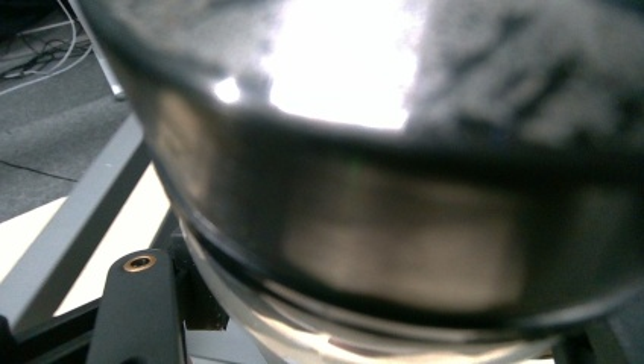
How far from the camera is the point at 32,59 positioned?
1.630 m

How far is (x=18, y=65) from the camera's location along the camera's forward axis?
159.7cm

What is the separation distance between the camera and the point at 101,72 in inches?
63.03

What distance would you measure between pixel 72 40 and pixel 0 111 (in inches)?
22.11

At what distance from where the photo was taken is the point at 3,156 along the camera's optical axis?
4.067 ft

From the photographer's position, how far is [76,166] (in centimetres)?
121.4

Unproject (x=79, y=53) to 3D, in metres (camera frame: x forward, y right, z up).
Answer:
(1.685, -1.250, 0.664)

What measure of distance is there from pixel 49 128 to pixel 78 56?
0.547m

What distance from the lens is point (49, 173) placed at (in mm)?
1188

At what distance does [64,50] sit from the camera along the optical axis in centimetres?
168.7

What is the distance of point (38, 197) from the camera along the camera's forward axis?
112.2cm

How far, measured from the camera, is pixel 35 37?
5.721ft

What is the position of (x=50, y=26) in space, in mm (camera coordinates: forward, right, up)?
(1792, -1485, 854)

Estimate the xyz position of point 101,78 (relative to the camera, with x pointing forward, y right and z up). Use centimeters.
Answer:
(157.2, -106.4, 50.2)
